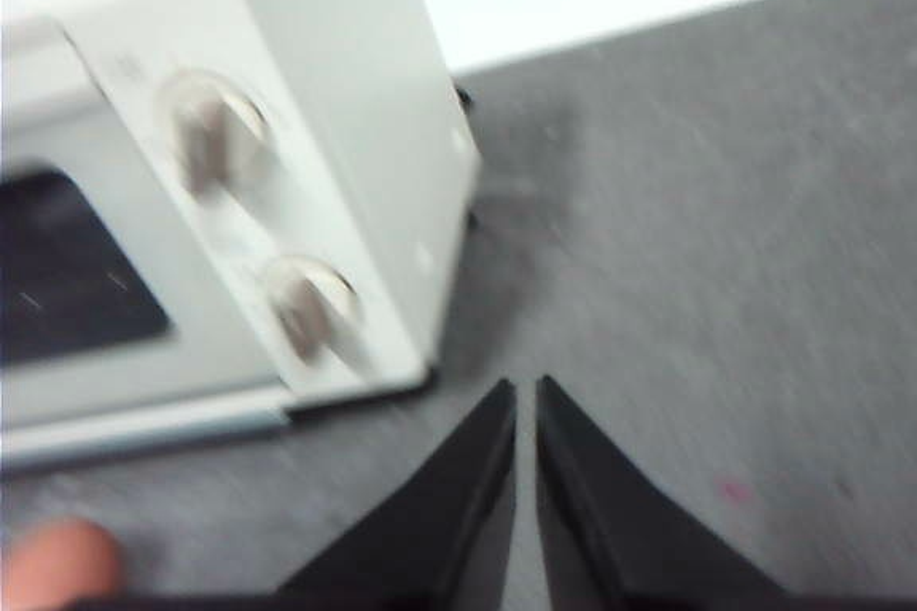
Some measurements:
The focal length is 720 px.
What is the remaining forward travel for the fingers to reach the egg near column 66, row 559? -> 4.1 in
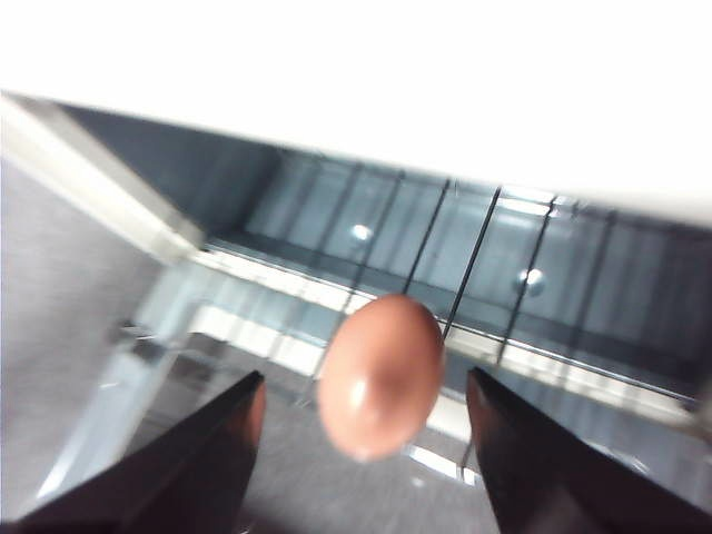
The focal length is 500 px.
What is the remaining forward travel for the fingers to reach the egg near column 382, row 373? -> 1.8 in
